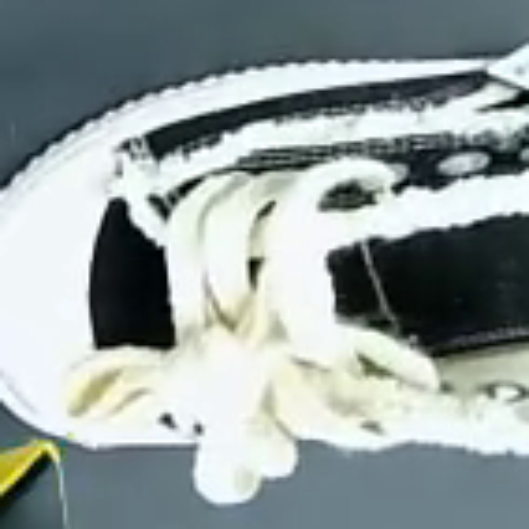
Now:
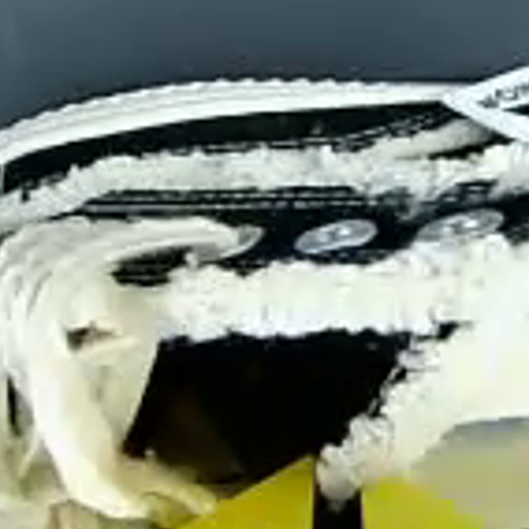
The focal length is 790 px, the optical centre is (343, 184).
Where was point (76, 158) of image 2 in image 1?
[215, 127]
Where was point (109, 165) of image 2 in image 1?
[254, 130]
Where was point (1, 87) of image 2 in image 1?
[81, 79]
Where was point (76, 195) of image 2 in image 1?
[232, 153]
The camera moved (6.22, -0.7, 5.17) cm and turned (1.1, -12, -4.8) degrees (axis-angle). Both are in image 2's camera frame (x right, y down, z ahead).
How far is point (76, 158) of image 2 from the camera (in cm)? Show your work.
Match in image 1: (215, 127)
Lens distortion: too large to triangulate
Depth: about 14.6 cm
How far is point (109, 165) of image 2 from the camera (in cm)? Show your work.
Match in image 1: (254, 130)
Lens distortion: too large to triangulate
Depth: about 14.0 cm
